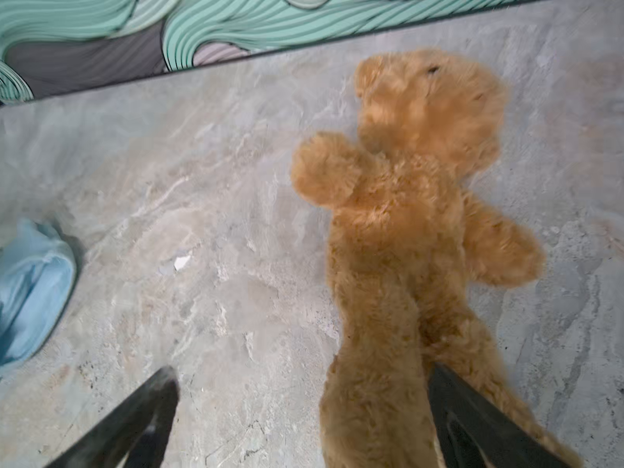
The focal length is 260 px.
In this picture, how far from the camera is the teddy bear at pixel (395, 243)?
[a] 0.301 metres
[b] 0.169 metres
[b]

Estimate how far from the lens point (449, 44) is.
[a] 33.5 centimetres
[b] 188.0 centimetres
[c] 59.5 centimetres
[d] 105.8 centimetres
[a]

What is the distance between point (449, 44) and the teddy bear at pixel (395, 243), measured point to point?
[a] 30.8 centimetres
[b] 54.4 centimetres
[a]

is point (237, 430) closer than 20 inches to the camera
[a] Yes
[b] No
[a]

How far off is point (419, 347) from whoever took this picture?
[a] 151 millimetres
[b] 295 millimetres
[a]

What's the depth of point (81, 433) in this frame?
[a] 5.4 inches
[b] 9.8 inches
[b]

